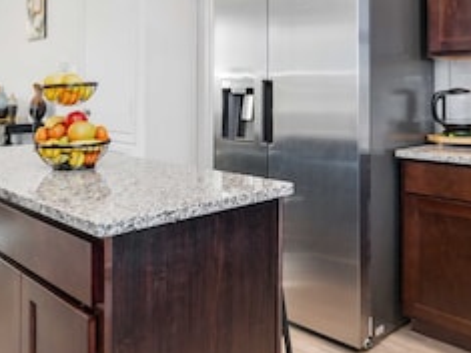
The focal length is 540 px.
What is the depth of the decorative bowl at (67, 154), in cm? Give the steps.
Endpoints: (35, 149), (108, 148)
Real size ≈ 24.6 cm
Size in the image = √((108 - 35)² + (149 - 148)²) = 73 px
Depth = focal length · real size / size in the image = 540 · 24.6 / 73 = 182.0 cm
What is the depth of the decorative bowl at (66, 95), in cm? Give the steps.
Endpoints: (43, 93), (96, 90)
Real size ≈ 19.6 cm
Size in the image = √((96 - 43)² + (93 - 90)²) = 53 px
Depth = focal length · real size / size in the image = 540 · 19.6 / 53 = 199.7 cm
